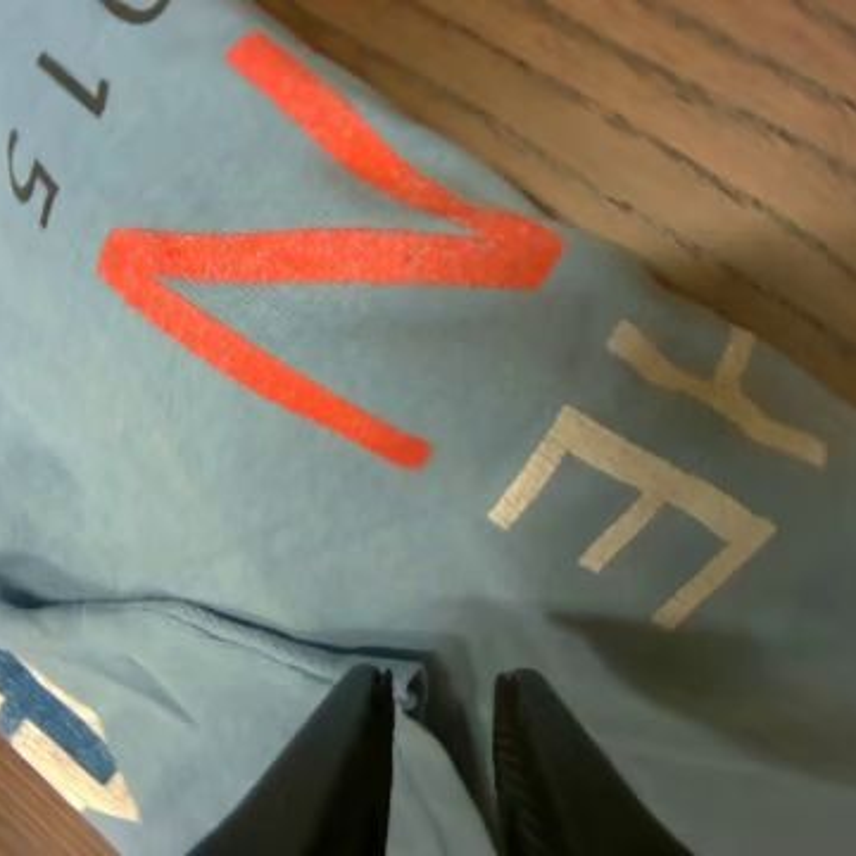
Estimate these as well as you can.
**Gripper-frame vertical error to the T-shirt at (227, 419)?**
2.5 cm up

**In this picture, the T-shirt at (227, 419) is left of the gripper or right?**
Left

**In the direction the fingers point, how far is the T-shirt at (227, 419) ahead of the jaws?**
3.1 cm

